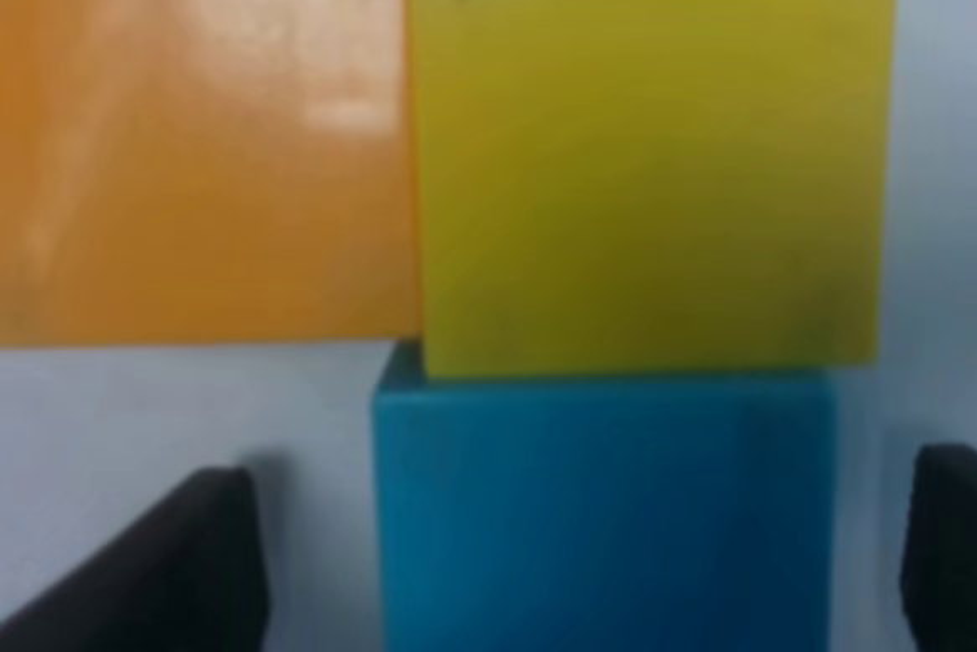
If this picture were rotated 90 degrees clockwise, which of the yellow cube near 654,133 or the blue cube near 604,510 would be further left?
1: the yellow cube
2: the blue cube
2: the blue cube
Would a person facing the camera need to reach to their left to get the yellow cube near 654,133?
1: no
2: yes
2: yes
